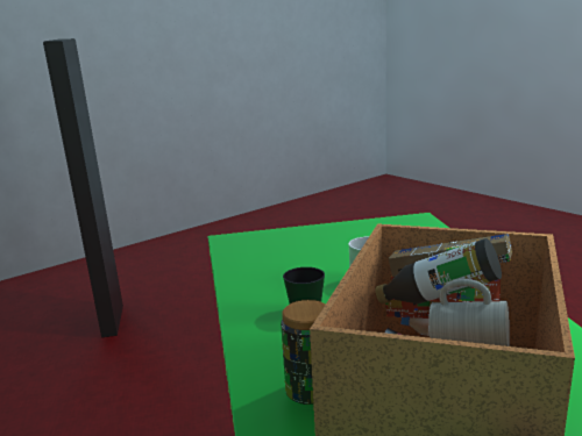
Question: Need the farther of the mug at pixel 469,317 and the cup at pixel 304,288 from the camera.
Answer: cup

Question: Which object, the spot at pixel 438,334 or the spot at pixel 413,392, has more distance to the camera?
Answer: spot at pixel 438,334

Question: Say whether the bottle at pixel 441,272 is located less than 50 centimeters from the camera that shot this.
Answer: Nope.

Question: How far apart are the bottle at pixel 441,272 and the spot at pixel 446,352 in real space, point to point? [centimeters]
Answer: 22.0

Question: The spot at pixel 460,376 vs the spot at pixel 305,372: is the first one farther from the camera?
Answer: Nope.

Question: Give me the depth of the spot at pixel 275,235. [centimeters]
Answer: 169.3

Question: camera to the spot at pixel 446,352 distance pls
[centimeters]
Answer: 65.9

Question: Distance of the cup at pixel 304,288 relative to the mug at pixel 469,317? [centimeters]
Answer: 42.6

